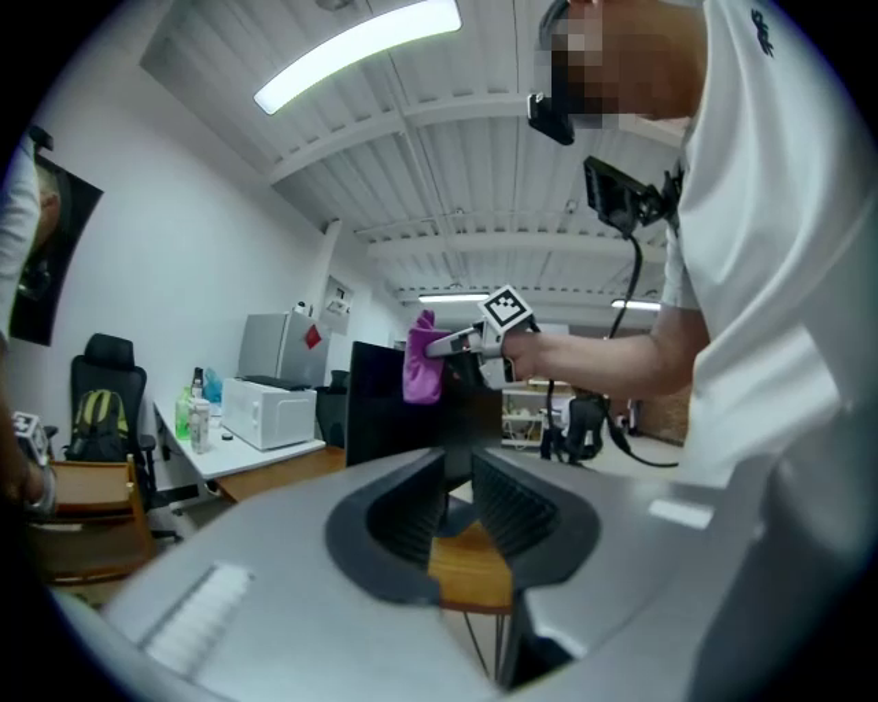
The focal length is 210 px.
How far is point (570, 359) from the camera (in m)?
0.292
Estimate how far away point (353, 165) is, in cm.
133.1
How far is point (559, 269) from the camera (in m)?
2.680
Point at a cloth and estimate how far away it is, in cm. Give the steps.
Pixel: (421, 373)
Opposite edges: (419, 403), (430, 310)
Size in the image = sqrt((430 - 419)^2 + (403 - 310)^2) = 94 px
Actual size: about 16.8 cm
Depth = focal length * actual size / size in the image = 210 * 16.8 / 94 = 37.5 cm
